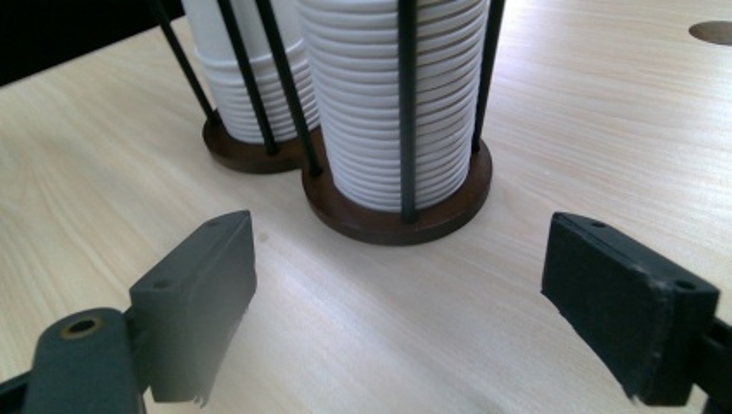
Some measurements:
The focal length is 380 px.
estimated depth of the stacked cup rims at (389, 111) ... 14.5 cm.
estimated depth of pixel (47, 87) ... 37.4 cm.
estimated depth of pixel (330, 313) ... 16.5 cm.
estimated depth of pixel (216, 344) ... 7.8 cm.
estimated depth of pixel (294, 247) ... 19.3 cm.
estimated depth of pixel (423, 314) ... 15.9 cm.
